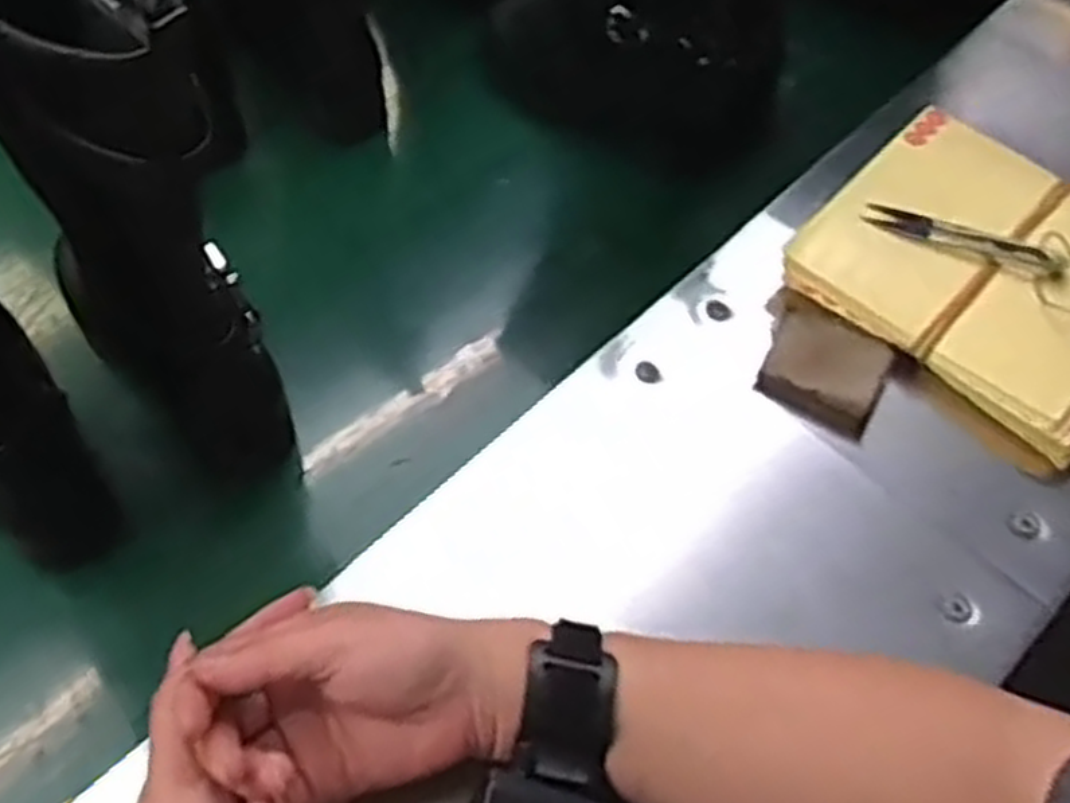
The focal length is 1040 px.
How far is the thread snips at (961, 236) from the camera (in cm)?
58.5
